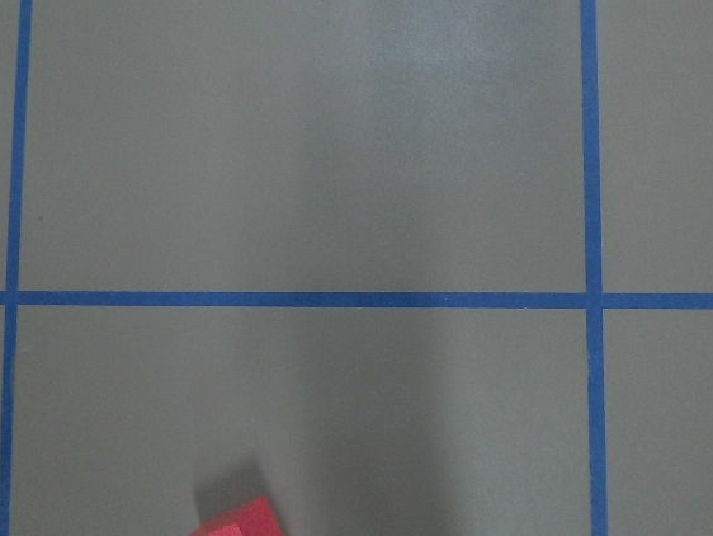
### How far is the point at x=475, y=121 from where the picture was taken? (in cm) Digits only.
38.1

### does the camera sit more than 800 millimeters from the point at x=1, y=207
No.

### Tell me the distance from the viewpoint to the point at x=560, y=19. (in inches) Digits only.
14.8

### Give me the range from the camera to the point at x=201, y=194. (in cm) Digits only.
40.9

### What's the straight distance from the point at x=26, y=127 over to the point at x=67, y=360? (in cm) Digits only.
17.2

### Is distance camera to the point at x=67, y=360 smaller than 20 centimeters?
No.

